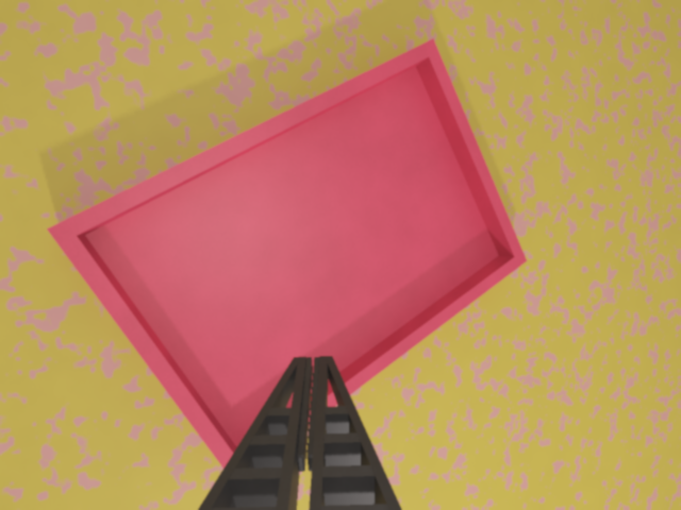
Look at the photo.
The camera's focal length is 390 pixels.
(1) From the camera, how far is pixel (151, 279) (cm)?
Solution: 17.6 centimetres.
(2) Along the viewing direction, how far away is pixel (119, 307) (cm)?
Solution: 16.1 centimetres.
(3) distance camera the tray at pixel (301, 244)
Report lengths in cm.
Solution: 19.9 centimetres.
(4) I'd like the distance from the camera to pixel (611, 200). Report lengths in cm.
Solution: 27.9 centimetres.
